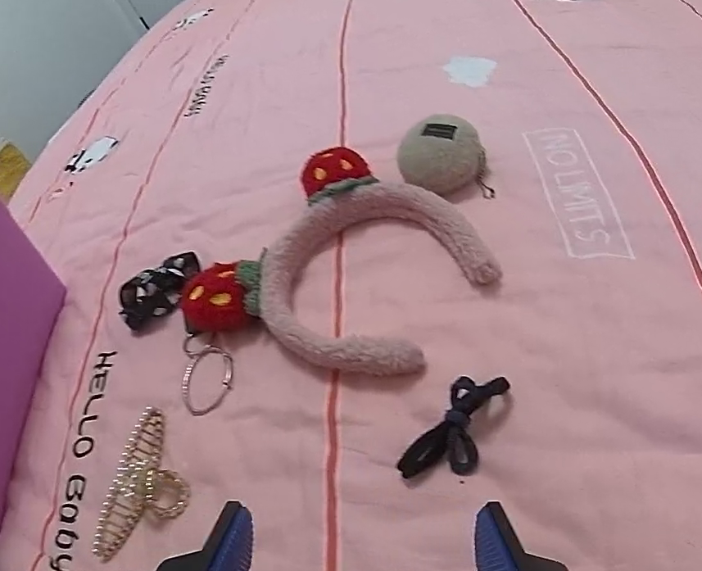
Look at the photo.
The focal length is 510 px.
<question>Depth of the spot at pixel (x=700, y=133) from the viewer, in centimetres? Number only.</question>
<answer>35.6</answer>
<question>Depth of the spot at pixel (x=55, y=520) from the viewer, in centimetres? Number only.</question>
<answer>31.1</answer>
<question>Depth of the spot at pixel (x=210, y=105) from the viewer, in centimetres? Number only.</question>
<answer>66.5</answer>
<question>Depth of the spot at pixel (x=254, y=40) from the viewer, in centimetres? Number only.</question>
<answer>79.5</answer>
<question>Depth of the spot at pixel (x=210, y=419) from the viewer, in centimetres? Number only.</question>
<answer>32.3</answer>
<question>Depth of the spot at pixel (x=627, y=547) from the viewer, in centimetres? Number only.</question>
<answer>18.9</answer>
